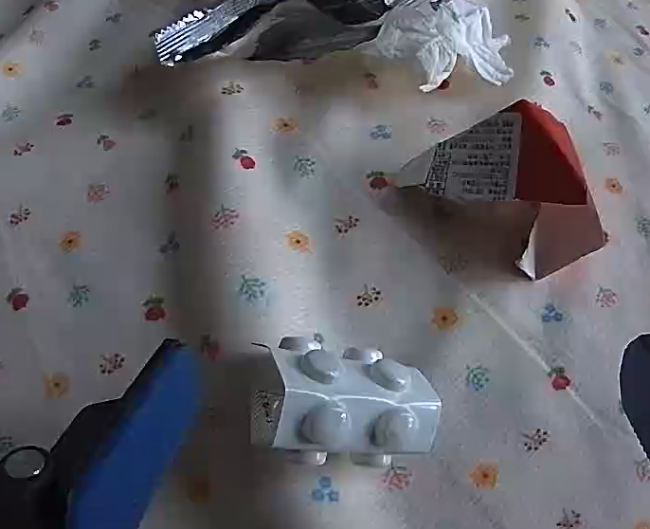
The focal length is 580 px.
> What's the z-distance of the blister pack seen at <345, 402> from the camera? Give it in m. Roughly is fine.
0.12 metres
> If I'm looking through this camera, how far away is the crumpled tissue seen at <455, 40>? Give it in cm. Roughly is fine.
19 centimetres
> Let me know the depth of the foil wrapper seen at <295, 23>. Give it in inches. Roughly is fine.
7 inches
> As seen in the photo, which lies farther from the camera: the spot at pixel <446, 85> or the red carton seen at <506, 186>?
the spot at pixel <446, 85>
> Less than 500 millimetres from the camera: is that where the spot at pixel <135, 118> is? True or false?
true
